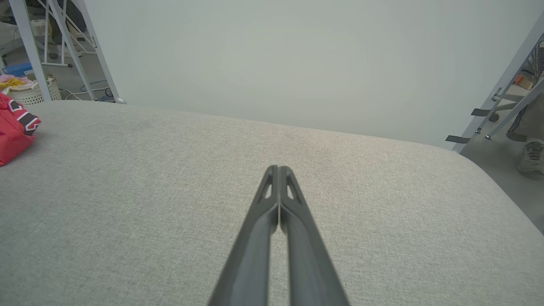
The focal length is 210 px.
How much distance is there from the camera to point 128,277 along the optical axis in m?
0.20

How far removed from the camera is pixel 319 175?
0.32m

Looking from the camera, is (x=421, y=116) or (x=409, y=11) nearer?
(x=409, y=11)

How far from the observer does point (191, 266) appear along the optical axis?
207mm

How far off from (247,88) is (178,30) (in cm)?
25.0

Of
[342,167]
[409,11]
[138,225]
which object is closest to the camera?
[138,225]

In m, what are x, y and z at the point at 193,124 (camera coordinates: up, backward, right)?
(0.055, -0.426, -0.159)

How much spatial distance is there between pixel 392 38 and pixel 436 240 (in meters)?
0.47

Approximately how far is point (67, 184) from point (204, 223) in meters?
0.21

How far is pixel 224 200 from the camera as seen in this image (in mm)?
269

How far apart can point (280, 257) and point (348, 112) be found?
52.7 centimetres

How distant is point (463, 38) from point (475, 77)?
4.34 inches

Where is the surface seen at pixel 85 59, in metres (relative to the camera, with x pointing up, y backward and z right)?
(0.946, -2.048, -1.899)

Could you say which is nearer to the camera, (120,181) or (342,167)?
(120,181)

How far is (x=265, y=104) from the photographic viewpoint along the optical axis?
0.68 meters

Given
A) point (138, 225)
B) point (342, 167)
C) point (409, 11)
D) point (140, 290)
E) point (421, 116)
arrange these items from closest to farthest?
point (140, 290), point (138, 225), point (342, 167), point (409, 11), point (421, 116)

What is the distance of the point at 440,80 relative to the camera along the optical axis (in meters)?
0.53

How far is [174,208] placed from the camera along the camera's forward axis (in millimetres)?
256

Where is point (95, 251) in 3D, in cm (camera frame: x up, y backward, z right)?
(-10.5, -21.2, -18.4)

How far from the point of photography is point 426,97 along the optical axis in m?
0.56

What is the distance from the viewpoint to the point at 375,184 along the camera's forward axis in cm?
31.4

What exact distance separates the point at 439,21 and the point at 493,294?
53.8cm

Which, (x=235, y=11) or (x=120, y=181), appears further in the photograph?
(x=235, y=11)
